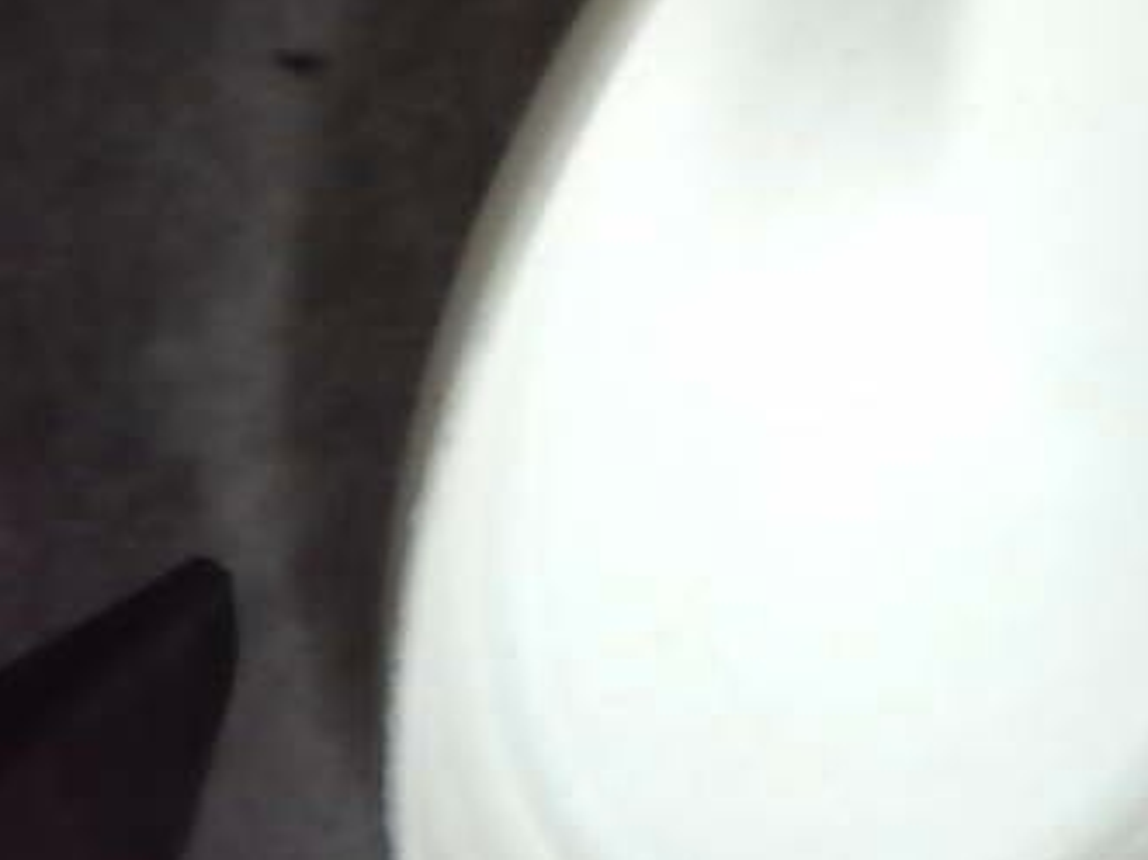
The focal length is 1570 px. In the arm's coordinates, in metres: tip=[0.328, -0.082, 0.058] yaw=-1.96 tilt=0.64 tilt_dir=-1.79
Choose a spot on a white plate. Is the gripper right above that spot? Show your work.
White plate: at (1108, 164)
Spot straight below the gripper: (570, 442)
Gap right in the image ≈ 0.076 m
Gap up in the image ≈ 0.016 m
Image right, in the arm's axes = (cos(yaw), sin(yaw)) = (cos(-1.96), sin(-1.96)) = (-0.379, -0.925)
Image up, in the arm's axes = (-sin(yaw), cos(yaw)) = (0.925, -0.379)
Move = gap right × image right + gap up × image up = 0.076 × (-0.379, -0.925) + 0.016 × (0.925, -0.379) = (-0.014, -0.076) m
New position = tip + move = (0.328, -0.082) + (-0.014, -0.076) = (0.314, -0.158) m
Length of the move = √((-0.014)² + (-0.076)²) = 0.077 m
Lined up (within 0.02 m)? 0.077 ≥ 0.02, so no
